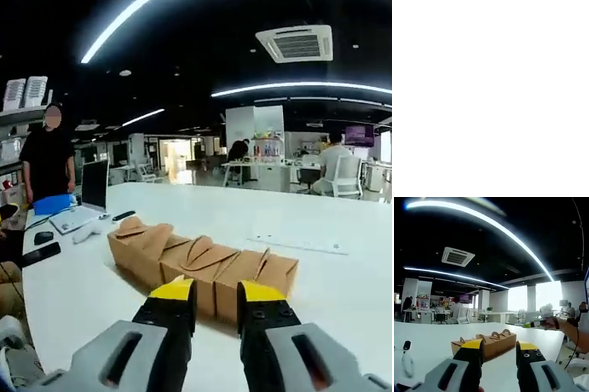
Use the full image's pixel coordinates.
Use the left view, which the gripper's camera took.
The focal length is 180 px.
How far does the white mouse at (91, 232) lie from the point of view of this shot? No need to be exact. Answer in a sentence.
From the viewpoint of this photo, the white mouse at (91, 232) is 22 in away.
How far does the laptop at (91, 196) lie from the point of view of this shot? No need to be exact. Answer in a sentence.
From the viewpoint of this photo, the laptop at (91, 196) is 33 in away.
How far does the point at (84, 199) lie from the point of view of this shot? No need to be exact. Answer in a sentence.
From the viewpoint of this photo, the point at (84, 199) is 36 in away.
How far does the point at (139, 237) lie from the point of view of this shot? No need to be exact. Answer in a sentence.
From the viewpoint of this photo, the point at (139, 237) is 13 in away.
How far does the point at (153, 121) lie from the point of view of this shot? No need to be exact. Answer in a sentence.
From the viewpoint of this photo, the point at (153, 121) is 203 in away.
How far does the point at (265, 139) lie from the point of view of this shot? No need to be exact. Answer in a sentence.
From the viewpoint of this photo, the point at (265, 139) is 147 in away.
the depth at the point at (346, 84)? No need to be exact. Answer in a sentence.
The point at (346, 84) has a depth from the camera of 82 in.
